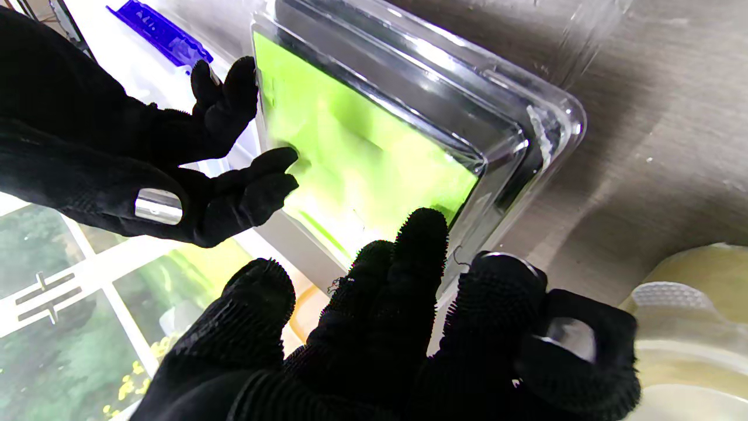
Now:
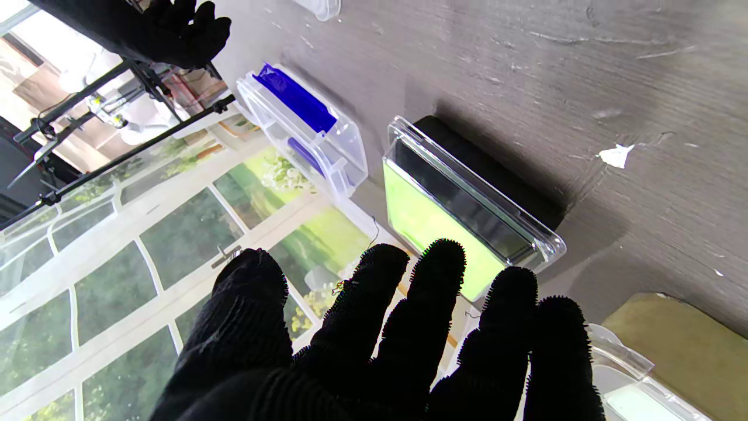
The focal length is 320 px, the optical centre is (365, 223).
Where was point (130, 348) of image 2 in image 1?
out of view
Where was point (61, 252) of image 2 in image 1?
out of view
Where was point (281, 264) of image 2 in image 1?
[132, 299]
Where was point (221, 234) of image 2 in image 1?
[49, 258]
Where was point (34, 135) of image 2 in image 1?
out of view
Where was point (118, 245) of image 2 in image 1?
out of view
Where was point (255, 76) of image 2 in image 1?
[112, 10]
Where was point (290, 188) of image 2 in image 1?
hidden
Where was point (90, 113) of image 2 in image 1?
out of view
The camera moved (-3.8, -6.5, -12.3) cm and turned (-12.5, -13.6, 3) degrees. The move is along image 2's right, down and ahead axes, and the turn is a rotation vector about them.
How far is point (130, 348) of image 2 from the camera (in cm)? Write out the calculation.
Match in image 1: out of view, so can't triangulate
Estimated depth ≈ 57.2 cm
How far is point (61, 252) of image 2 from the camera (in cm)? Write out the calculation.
Match in image 1: out of view, so can't triangulate
Estimated depth ≈ 79.4 cm
